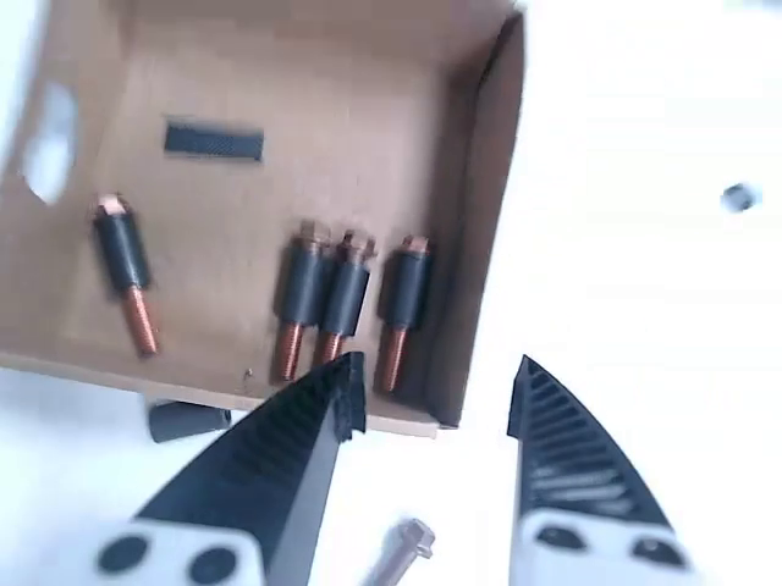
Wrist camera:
how wide the flat black strip is (millimeters)? A rough figure will do. Leave out the unit.
16

The length of the flat black strip is what (millimeters)? A rough figure will do. Leave out the unit.
47

Calculate the distance from the bare silver bolt near (406, 549) to the flat black strip near (213, 141). Give it in millimeters. A rough figure will do. Leave out the unit.
216

